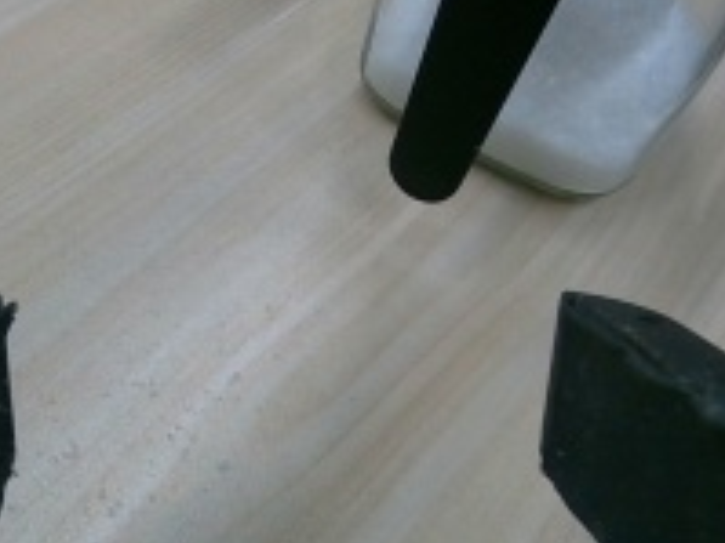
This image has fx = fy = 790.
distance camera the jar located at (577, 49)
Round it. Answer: approx. 16 centimeters
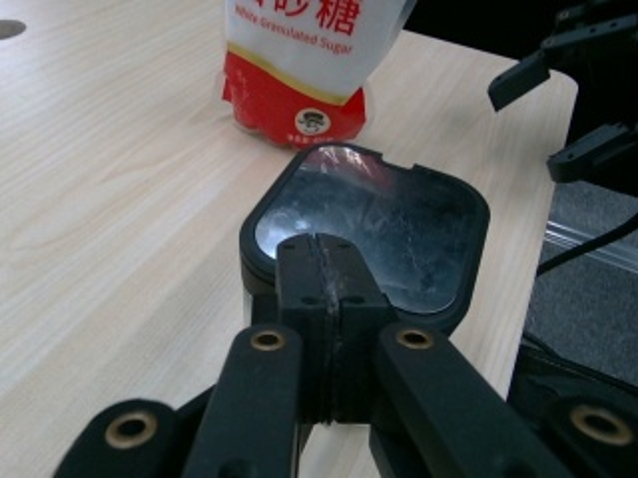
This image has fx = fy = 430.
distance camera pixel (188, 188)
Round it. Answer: approx. 28 centimeters
